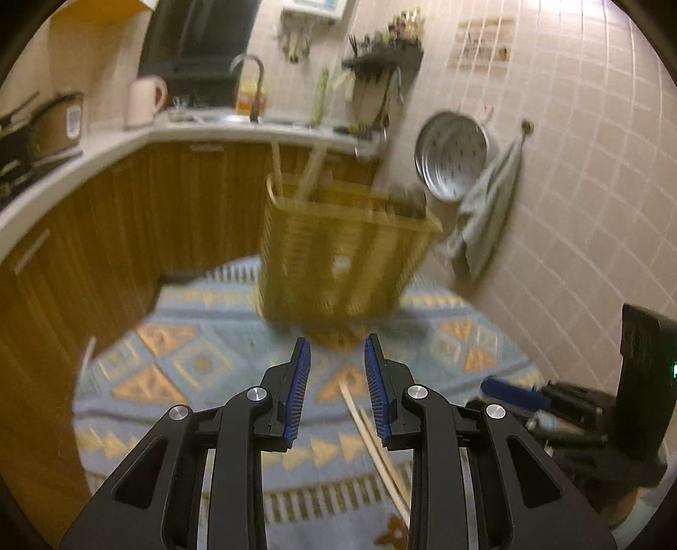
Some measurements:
pixel (458,342) camera distance: 0.351 m
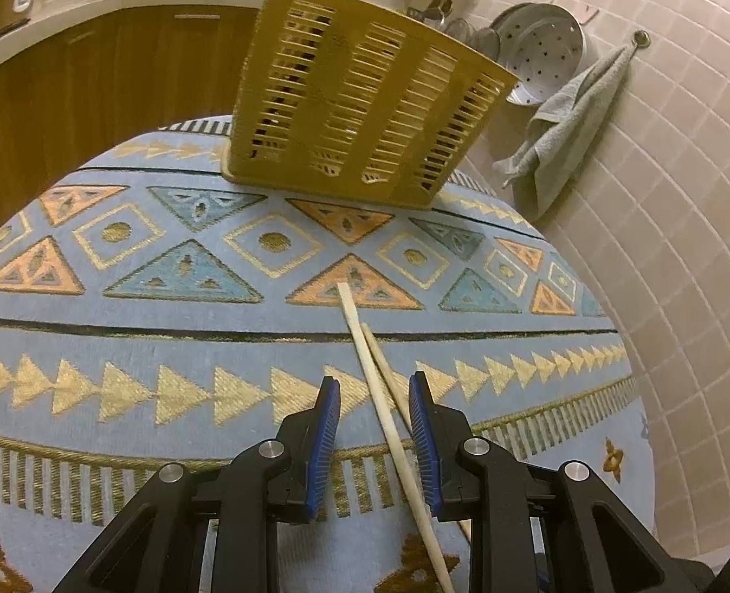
pixel (276,121) camera distance: 0.189 m
